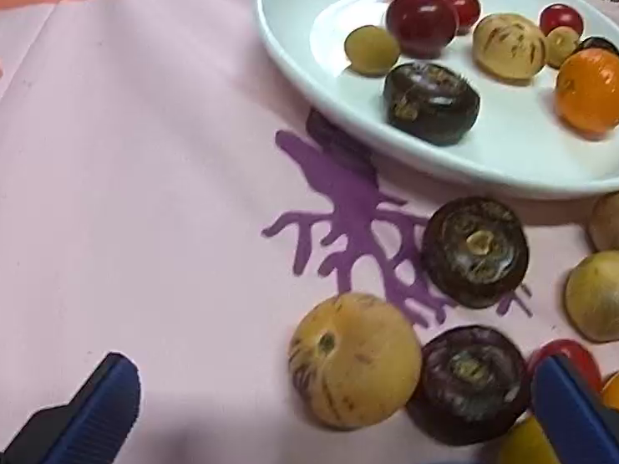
If you scanned the image starting at its right edge, which would you reach last, the tan mottled fruit at (355, 355) or the dark purple fruit at (470, 397)?
(A) the tan mottled fruit
(B) the dark purple fruit

A

From the viewpoint of someone standing in front of the camera but facing toward the lens, on which side, right or left, does the tan mottled fruit at (355, 355) sit relative to the dark purple fruit at (470, 397)?
(A) left
(B) right

B

